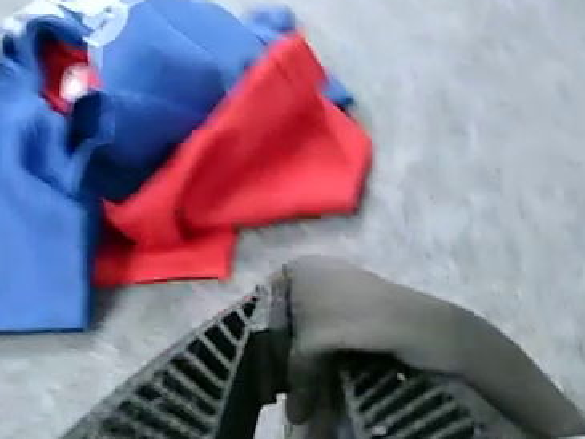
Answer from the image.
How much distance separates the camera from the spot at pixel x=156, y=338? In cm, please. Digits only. 33.4
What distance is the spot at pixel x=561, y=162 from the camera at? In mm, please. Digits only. 353
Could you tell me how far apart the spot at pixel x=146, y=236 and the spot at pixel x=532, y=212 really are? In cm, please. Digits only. 18.5
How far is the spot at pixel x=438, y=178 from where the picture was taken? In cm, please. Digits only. 35.7
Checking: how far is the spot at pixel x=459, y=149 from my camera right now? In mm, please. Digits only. 365
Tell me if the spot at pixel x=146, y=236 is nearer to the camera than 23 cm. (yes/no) No
